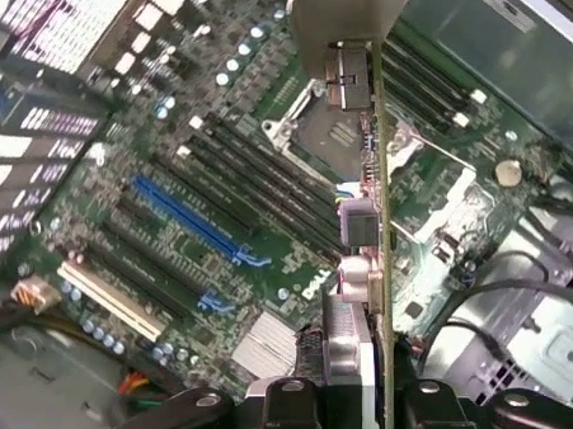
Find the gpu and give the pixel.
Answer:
(362, 207)

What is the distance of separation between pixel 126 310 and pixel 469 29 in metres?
0.30

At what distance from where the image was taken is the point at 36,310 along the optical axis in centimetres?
35.8

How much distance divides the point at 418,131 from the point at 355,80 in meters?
0.25

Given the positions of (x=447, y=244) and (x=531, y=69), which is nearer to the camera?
(x=531, y=69)

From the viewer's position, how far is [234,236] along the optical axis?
37.2 cm

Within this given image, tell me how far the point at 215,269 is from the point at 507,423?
0.30 m

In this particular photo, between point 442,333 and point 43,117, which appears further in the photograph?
point 442,333

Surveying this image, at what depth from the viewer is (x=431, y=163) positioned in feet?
1.17

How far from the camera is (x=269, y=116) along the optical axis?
0.36m

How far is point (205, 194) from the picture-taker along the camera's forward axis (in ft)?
1.19

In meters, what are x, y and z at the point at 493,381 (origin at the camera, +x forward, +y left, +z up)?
(0.374, -0.159, -0.128)

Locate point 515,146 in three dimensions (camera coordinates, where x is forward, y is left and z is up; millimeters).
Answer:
(352, -168, 50)

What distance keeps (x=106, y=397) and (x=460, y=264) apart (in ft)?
0.87

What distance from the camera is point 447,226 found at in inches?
14.13

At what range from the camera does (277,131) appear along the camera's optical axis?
0.36 m

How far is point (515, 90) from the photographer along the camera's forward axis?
12.76 inches

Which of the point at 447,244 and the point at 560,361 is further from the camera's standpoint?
the point at 447,244

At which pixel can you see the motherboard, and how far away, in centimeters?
(179, 141), 36.7 centimeters
